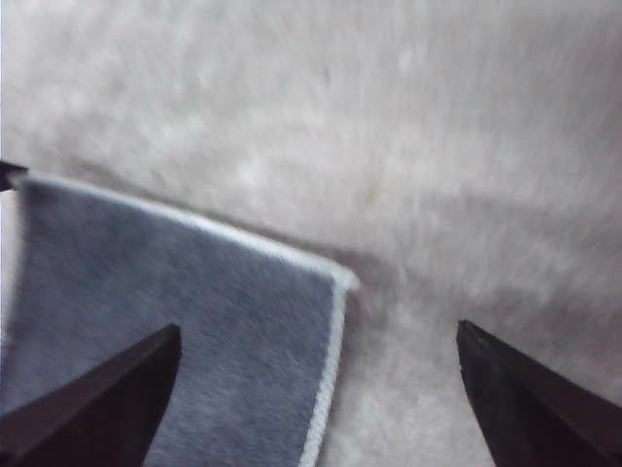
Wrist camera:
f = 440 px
Taking depth into account, what's the distance between point (332, 275) and point (83, 390)? (Unit: centimetres)
They're about 10.3cm apart.
Depth-wise, which is further back, point (83, 390) or point (532, 265)?
The farther one is point (532, 265).
Give me the direct distance from point (160, 84) to point (167, 338). (Unit: centimetres)
roughly 20.2cm
Distance of point (160, 84) from camera < 60cm? True or false?
True.
Please report the distance between the lens and point (332, 275). (Unit: centimetres)
17.4cm.
What's the length of the vector from point (532, 265) to point (17, 247)? (Unit: centimetres)
Roughly 32.8cm.
Say the depth of point (167, 338). (Unit: centimetres)
11.3cm or so.
How far is point (17, 247) from where the picture was taken? (Unit: centimetres)
Somewhere near 31.1cm.
